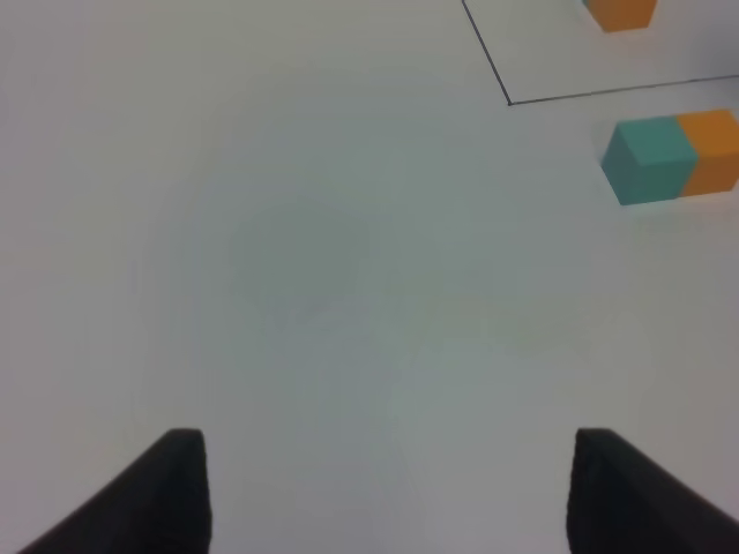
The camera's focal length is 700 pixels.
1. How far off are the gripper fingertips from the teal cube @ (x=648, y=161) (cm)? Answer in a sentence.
The teal cube @ (x=648, y=161) lies roughly 39.1 centimeters from the fingertips.
